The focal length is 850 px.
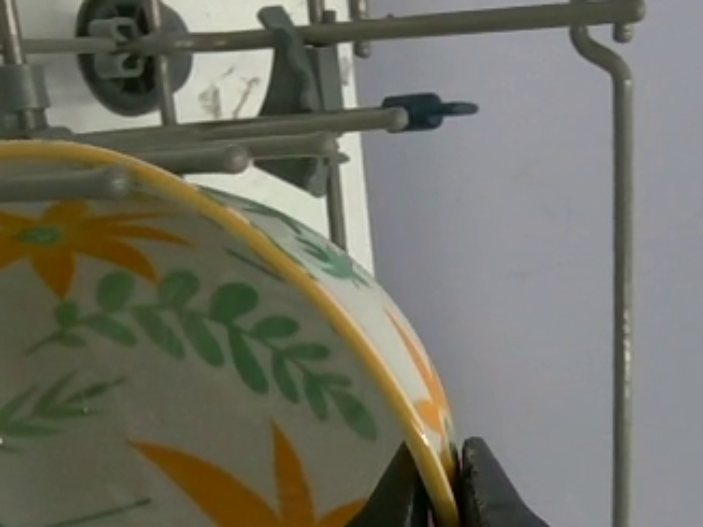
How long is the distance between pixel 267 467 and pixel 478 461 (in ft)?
0.20

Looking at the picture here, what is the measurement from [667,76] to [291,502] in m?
0.28

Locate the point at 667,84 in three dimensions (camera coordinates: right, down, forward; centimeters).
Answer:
(14.1, -8.0, 37.1)

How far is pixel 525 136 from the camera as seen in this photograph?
1.341ft

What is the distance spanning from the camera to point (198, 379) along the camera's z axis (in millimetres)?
173

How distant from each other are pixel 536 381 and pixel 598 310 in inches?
2.12

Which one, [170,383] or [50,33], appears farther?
[50,33]

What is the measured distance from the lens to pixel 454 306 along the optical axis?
1.478 feet

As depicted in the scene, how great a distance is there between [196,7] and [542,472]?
29.6 cm

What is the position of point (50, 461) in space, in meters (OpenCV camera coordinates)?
(-0.060, 0.040, 0.176)

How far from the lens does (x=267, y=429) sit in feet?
0.56

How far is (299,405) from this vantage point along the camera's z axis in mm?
165

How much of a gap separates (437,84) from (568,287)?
119 mm

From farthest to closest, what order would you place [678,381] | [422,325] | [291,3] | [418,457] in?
1. [422,325]
2. [678,381]
3. [291,3]
4. [418,457]

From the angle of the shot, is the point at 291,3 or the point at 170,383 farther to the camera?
the point at 291,3

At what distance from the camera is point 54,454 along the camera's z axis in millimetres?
176

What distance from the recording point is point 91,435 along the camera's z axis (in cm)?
17.8

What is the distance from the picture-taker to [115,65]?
0.24 m

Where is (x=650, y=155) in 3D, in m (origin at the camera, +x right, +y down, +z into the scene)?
(0.138, -0.050, 0.382)

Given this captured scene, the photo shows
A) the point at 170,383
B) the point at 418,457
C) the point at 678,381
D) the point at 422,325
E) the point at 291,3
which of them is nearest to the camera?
the point at 418,457

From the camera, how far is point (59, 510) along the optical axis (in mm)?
175

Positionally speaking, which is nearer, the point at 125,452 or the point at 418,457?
the point at 418,457

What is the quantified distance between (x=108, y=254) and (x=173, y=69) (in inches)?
4.33
